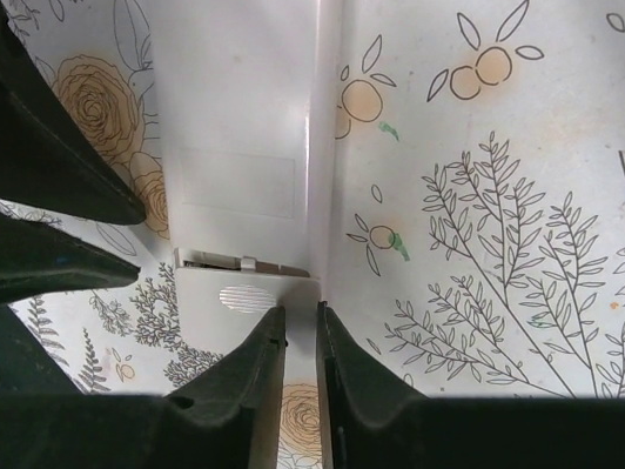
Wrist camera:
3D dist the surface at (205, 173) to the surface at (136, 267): 2 inches
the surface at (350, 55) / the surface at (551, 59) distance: 2 inches
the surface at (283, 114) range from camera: 5 inches
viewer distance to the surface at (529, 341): 6 inches
